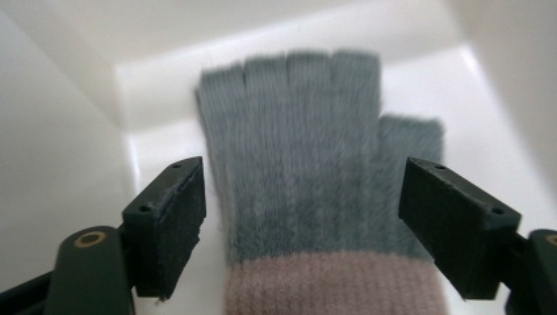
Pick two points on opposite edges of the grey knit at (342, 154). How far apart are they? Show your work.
True span ≈ 12.3 cm
Endpoints: (211, 159), (440, 152)
Apparent span = √((440 − 211)² + (159 − 152)²) = 229 px
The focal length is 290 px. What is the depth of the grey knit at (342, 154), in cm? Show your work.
Distance from the camera = focal length × true span ÷ apparent span = 290 × 12.3 ÷ 229 = 15.6 cm
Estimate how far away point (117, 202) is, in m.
0.145
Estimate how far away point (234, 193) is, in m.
0.143
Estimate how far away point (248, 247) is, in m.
0.135
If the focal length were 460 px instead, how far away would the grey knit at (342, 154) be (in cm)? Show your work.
Distance from the camera = focal length × true span ÷ apparent span = 460 × 12.3 ÷ 229 = 24.7 cm
